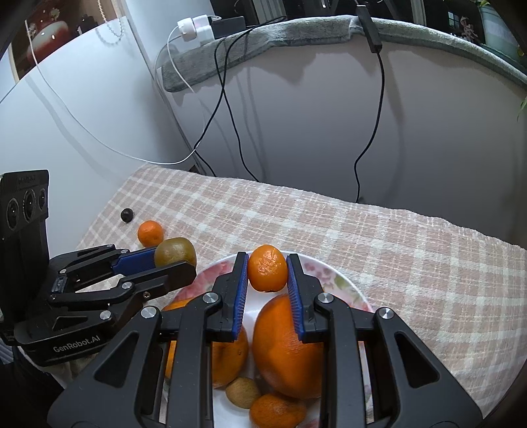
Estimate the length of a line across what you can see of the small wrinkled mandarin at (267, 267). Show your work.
True size ≈ 2.7 cm
Endpoints: (267, 244), (267, 292)
Size in the image = 292 - 244 = 48 px
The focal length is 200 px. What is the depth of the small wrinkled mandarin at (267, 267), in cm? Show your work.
Depth = focal length × true size / size in the image = 200 × 2.7 / 48 = 11.2 cm
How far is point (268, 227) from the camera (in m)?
0.223
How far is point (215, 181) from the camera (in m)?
0.296
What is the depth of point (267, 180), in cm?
51.2
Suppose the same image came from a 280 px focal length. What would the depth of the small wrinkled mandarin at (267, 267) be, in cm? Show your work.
Depth = focal length × true size / size in the image = 280 × 2.7 / 48 = 15.8 cm
